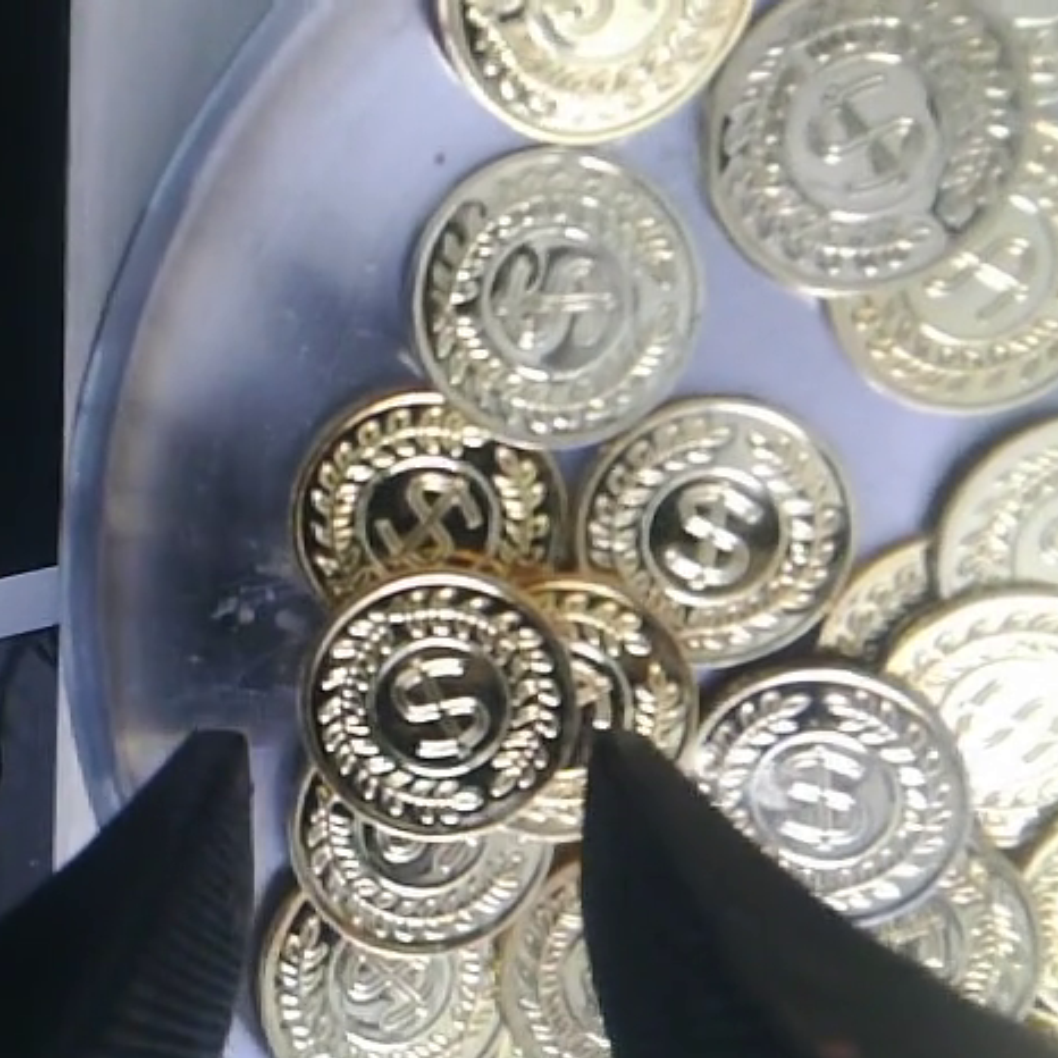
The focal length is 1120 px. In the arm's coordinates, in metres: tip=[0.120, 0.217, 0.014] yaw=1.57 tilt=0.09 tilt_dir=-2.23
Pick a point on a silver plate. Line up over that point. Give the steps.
Silver plate: pixel (257, 312)
Spot straight below the gripper: (433, 735)
Offset right in the picture ~ -0.022 m
Offset up in the picture ~ 0.050 m
Picture right, in the arm's axes = (cos(yaw), sin(yaw)) = (cos(1.57), sin(1.57)) = (0.001, 1.000)
Picture up, in the arm's axes = (-sin(yaw), cos(yaw)) = (-1.000, 0.001)
Move = offset right * picture right + offset up * picture up = -0.022 * (0.001, 1.000) + 0.050 * (-1.000, 0.001) = (-0.050, -0.022) m
New position = tip + move = (0.120, 0.217) + (-0.050, -0.022) = (0.070, 0.195) m
Length of the move = sqrt((-0.050)**2 + (-0.022)**2) = 0.055 m
Lined up already (within 0.02 m)? 0.055 >= 0.02, so no
